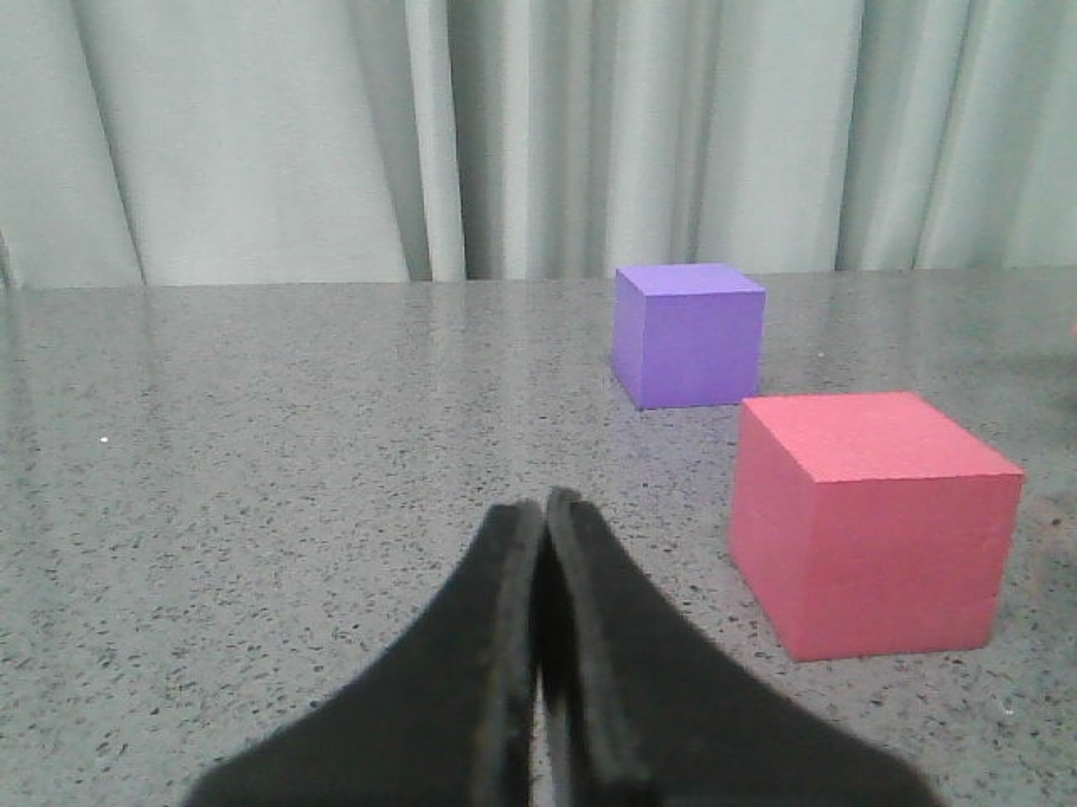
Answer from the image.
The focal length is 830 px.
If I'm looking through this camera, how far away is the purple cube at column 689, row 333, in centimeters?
It's roughly 40.6 cm from the lens.
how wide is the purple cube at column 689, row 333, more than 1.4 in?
Yes.
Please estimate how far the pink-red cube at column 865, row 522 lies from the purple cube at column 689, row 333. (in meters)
roughly 0.185 m
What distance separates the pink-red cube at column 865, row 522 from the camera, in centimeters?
23.2 cm, roughly.
